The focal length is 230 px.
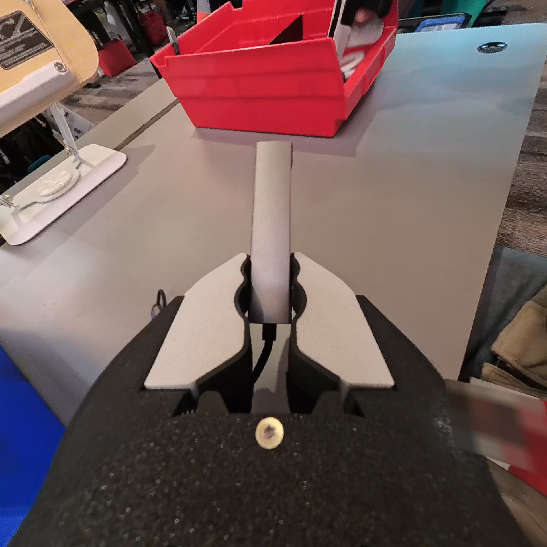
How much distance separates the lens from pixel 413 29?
3.733 ft

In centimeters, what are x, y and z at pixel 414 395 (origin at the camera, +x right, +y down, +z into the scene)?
(3.7, 3.2, 6.0)

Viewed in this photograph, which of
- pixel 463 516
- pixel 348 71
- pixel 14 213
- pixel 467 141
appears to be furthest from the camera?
pixel 14 213

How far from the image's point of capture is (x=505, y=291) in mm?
234

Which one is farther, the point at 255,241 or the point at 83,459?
the point at 255,241

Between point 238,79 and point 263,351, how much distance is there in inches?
13.34

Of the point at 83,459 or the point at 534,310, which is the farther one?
the point at 534,310

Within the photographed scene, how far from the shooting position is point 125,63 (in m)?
3.242

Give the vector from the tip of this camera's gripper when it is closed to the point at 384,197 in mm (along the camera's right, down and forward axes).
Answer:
(118, -70, 98)

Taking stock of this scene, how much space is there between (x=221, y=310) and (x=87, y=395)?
0.043 metres

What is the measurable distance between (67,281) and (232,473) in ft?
1.130

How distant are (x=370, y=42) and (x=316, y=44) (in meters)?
0.142

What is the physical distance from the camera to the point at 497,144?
243 mm

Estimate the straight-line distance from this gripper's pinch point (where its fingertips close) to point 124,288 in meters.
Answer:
0.201

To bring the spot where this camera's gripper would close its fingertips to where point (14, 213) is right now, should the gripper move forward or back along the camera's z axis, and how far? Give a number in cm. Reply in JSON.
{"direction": "forward", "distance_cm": 25.0}

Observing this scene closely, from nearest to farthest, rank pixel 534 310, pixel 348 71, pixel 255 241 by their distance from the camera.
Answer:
pixel 255 241
pixel 534 310
pixel 348 71

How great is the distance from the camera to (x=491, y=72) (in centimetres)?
30.8

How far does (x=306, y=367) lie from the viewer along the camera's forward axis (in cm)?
6.9

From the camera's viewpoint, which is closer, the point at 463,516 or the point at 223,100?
the point at 463,516

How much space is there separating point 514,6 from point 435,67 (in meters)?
2.782

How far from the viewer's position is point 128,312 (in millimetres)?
237

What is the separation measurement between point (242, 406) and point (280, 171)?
0.163m

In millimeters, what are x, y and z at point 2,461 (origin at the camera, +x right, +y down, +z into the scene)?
(-146, 101, 124)

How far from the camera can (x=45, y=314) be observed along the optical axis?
262 millimetres

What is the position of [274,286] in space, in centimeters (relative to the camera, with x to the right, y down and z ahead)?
(0.0, 0.6, 11.6)

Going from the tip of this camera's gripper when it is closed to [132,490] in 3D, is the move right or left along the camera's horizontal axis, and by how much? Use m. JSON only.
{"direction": "left", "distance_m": 0.024}

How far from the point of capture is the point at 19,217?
383 mm
